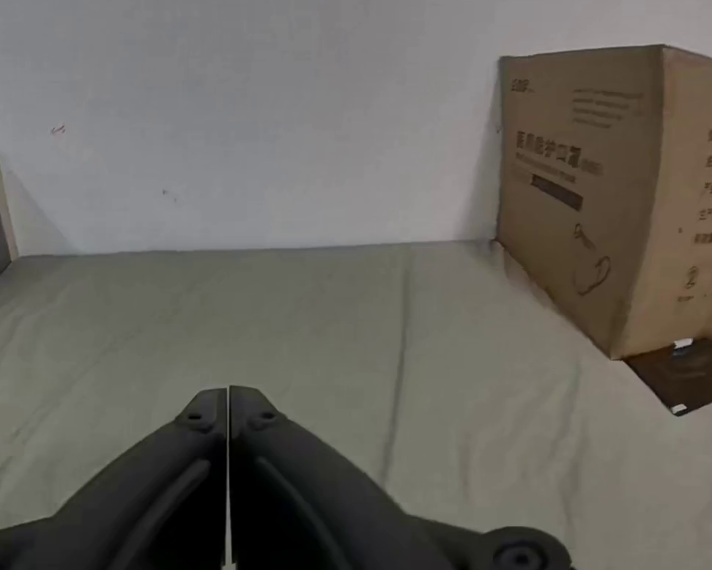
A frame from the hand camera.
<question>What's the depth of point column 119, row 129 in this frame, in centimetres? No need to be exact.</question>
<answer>approx. 94 centimetres</answer>
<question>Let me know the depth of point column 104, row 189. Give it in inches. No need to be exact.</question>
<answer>approx. 40 inches</answer>
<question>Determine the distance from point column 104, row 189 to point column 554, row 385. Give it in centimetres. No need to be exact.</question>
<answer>approx. 118 centimetres</answer>
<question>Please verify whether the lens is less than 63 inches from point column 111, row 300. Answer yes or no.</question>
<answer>yes</answer>
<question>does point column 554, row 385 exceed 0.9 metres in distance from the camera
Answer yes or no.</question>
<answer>no</answer>
